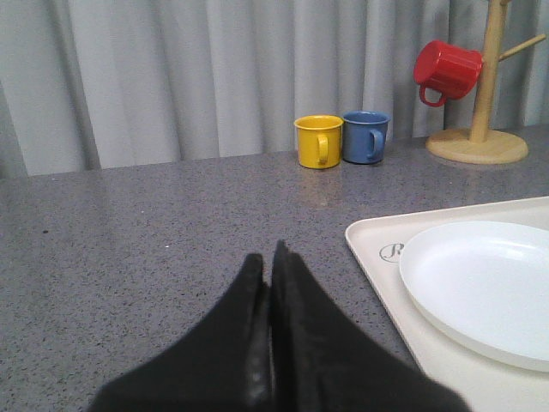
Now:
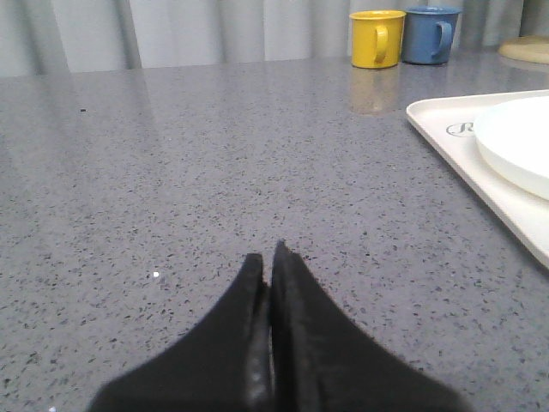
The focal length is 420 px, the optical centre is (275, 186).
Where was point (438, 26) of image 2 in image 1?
[371, 134]
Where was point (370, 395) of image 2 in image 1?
on the gripper
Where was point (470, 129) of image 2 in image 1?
[399, 252]
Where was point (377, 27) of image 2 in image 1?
[319, 137]
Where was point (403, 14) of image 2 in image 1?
[341, 122]
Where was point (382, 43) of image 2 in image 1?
[323, 149]
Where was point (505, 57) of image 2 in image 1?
[432, 153]
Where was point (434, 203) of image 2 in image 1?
hidden
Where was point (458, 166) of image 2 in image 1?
[386, 308]
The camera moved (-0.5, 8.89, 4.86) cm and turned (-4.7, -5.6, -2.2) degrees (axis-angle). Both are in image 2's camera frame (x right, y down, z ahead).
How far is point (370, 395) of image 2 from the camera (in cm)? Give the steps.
Match in image 1: it moves with the camera, so can't triangulate
Estimated depth ≈ 5.7 cm
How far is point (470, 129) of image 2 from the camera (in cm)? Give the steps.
Match in image 1: (399, 252)
Lens distortion: small
Corrected for the turn = (399, 252) rotated by (4.7, 5.6, 2.2) degrees = (442, 224)
Parallax in y = 224 - 129 = 95 px
Pixels from centre = 224 - 186 = 38 px
Depth = (focal length · move down - pixels from centre · move ahead) / parallax = (420 · 8.89 - 38 · 4.86) / 95 = (3733.8 - 184.68) / 95 = 3549.12 / 95 = 37.4 cm
